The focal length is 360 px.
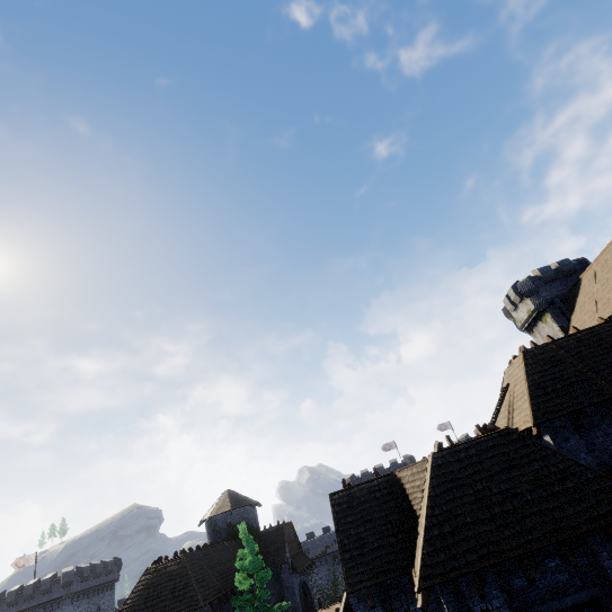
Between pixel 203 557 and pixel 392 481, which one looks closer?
pixel 392 481

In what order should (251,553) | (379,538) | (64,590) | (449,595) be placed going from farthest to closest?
1. (64,590)
2. (251,553)
3. (379,538)
4. (449,595)

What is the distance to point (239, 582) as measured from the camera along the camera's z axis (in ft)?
85.4

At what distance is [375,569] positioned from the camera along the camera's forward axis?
12806 millimetres

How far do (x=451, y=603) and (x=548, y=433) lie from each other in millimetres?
7344

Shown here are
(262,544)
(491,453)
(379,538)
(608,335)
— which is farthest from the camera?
(262,544)

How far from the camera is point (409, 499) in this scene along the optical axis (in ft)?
46.9

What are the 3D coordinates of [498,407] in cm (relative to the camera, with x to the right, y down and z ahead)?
(937, 494, 1695)

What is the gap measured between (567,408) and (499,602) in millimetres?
7593

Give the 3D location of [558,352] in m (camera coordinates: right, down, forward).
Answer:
(11.64, 2.16, 15.99)

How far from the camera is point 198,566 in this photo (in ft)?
89.4

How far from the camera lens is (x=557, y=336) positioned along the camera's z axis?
118ft

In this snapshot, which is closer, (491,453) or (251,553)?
(491,453)

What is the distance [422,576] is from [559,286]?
3674 cm

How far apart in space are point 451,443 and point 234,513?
105 feet

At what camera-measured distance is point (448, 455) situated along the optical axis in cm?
1284

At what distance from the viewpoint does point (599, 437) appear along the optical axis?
13.3m

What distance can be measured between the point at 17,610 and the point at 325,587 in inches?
1682

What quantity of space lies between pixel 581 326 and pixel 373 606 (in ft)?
104

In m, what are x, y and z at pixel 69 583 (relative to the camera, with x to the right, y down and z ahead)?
(-32.44, 38.40, 51.16)

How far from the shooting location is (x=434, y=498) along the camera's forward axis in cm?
1173

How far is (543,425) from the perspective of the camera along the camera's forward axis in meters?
13.7
